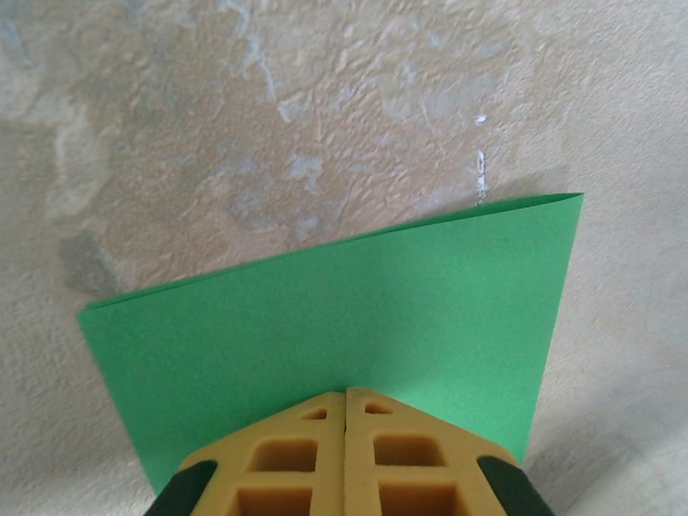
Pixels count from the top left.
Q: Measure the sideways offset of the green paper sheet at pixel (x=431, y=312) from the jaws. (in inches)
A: Right: 0.8 in.
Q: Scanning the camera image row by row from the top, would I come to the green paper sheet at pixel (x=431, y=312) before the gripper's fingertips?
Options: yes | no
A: yes
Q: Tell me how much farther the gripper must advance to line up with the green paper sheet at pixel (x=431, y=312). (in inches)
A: 0.3 in.
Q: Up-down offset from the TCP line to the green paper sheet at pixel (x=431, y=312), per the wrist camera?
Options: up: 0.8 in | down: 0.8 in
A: up: 0.8 in
